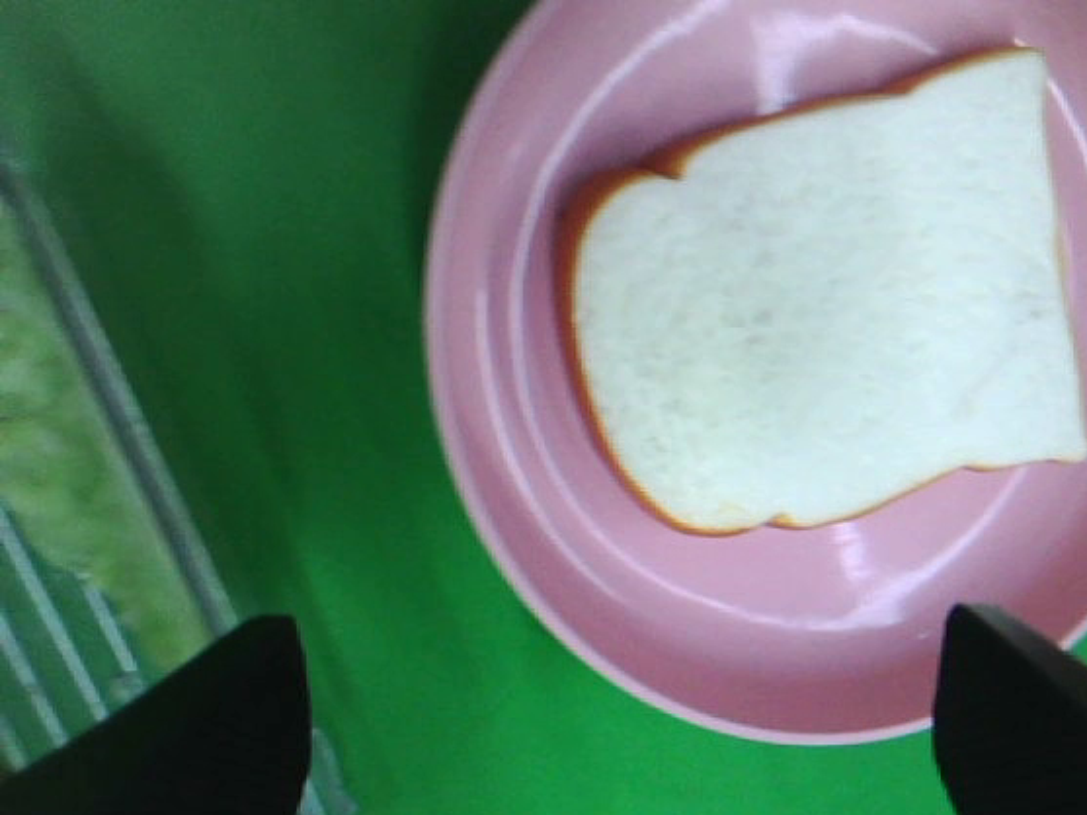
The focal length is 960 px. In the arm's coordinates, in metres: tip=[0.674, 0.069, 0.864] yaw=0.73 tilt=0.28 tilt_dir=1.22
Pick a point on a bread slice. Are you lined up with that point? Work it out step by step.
Bread slice: pixel (816, 322)
Where the gripper would land: (498, 457)
Offset right in the picture: about 0.075 m
Offset up in the picture: about 0.031 m
Picture right, in the arm's axes = (cos(yaw), sin(yaw)) = (cos(0.73), sin(0.73)) = (0.745, 0.667)
Picture up, in the arm's axes = (-sin(yaw), cos(yaw)) = (-0.667, 0.745)
Move = offset right * picture right + offset up * picture up = 0.075 * (0.745, 0.667) + 0.031 * (-0.667, 0.745) = (0.035, 0.073) m
Target = tip + move = (0.674, 0.069) + (0.035, 0.073) = (0.709, 0.142) m
Distance to move = sqrt(0.035^2 + 0.073^2) = 0.081 m
Lined up (within 0.02 m)? 0.081 >= 0.02, so no
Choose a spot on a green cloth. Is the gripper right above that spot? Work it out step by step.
Green cloth: pixel (231, 155)
Where the gripper would land: (498, 457)
Offset right in the picture: about -0.055 m
Offset up in the picture: about 0.066 m
Picture right, in the arm's axes = (cos(yaw), sin(yaw)) = (cos(0.73), sin(0.73)) = (0.745, 0.667)
Picture up, in the arm's axes = (-sin(yaw), cos(yaw)) = (-0.667, 0.745)
Move = offset right * picture right + offset up * picture up = -0.055 * (0.745, 0.667) + 0.066 * (-0.667, 0.745) = (-0.085, 0.012) m
Target = tip + move = (0.674, 0.069) + (-0.085, 0.012) = (0.589, 0.081) m
Distance to move = sqrt((-0.085)^2 + 0.012^2) = 0.086 m
Lined up (within 0.02 m)? 0.086 >= 0.02, so no
